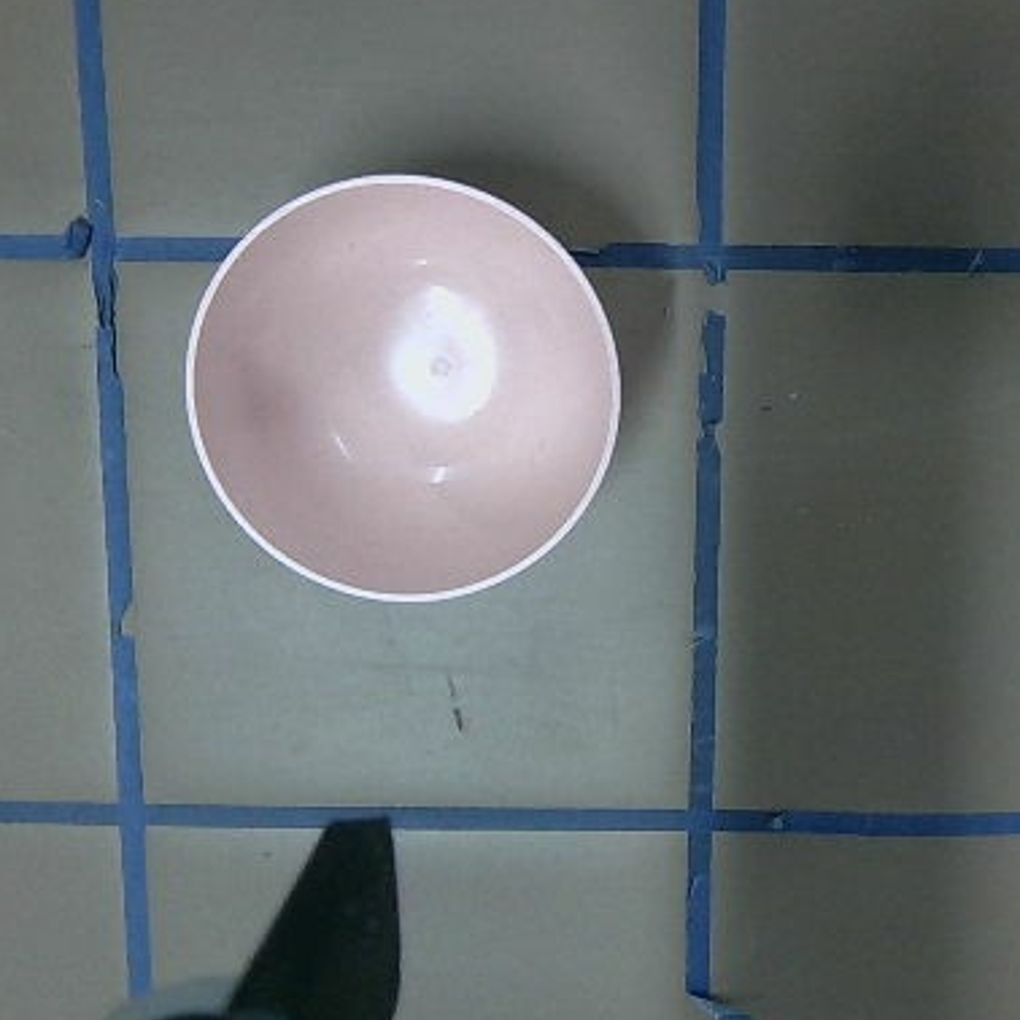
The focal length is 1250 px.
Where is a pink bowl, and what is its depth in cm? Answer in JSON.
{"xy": [403, 387], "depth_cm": 49.1}
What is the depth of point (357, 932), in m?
0.129
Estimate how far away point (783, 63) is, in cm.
47.8
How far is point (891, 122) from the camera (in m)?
0.482
